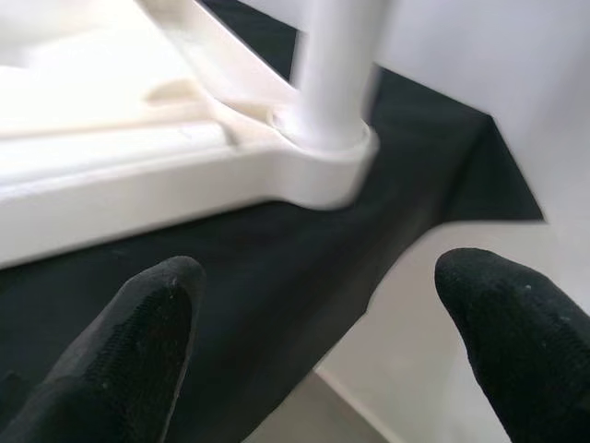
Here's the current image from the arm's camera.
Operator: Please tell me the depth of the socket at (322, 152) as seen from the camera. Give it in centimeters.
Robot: 20.1 centimetres
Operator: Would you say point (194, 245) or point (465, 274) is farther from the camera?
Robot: Point (194, 245)
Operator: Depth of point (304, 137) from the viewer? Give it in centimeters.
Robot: 19.9 centimetres
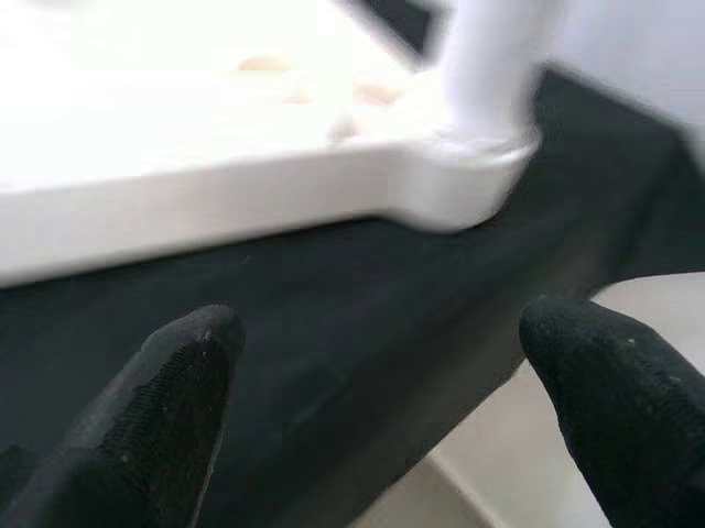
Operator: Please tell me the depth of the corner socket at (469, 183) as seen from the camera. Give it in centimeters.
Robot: 20.7 centimetres
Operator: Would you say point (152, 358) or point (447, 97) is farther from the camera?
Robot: Point (447, 97)
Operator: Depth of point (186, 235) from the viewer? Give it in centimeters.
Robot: 18.2 centimetres
